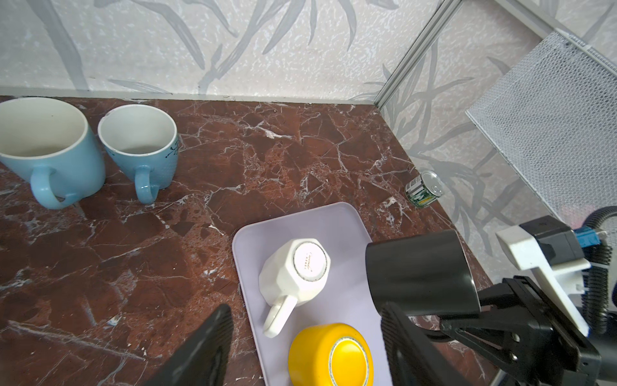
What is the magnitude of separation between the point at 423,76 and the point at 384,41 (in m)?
0.173

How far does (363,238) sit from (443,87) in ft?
1.685

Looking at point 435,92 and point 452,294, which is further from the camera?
point 435,92

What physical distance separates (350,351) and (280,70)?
56.2 cm

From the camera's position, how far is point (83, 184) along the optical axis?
283mm

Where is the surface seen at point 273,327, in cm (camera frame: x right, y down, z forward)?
(-4.3, 15.8, 27.1)

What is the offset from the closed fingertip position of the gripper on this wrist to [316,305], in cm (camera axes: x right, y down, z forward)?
(1.6, 12.4, 26.2)

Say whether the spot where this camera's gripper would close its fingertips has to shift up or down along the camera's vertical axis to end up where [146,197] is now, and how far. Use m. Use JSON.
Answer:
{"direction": "up", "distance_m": 0.044}

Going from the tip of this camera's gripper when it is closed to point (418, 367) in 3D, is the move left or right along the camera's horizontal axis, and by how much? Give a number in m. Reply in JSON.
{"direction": "right", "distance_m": 0.034}

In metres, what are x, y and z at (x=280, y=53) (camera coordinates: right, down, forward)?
(-0.064, -0.308, 0.515)

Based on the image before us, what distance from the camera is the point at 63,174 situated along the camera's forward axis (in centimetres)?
25.0

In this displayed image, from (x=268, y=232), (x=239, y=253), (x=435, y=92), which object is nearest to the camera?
(x=239, y=253)

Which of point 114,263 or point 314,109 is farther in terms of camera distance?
point 314,109

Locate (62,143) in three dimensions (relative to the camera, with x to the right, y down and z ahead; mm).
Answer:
(-327, -60, 289)

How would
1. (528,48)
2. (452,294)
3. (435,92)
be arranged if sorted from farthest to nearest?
(435,92), (528,48), (452,294)

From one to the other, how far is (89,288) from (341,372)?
31.6 cm

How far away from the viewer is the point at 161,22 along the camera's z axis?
0.377m

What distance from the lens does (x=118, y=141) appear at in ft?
0.972

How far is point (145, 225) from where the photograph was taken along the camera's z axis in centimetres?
32.2

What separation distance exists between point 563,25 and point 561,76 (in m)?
0.101

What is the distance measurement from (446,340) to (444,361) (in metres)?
0.270

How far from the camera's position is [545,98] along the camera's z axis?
44.4cm

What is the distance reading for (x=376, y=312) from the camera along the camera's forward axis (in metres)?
0.389

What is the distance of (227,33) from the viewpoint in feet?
1.429

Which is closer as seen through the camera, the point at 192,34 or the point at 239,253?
the point at 239,253

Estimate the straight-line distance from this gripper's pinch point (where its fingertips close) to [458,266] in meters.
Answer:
0.195

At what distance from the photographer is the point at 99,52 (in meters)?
0.374
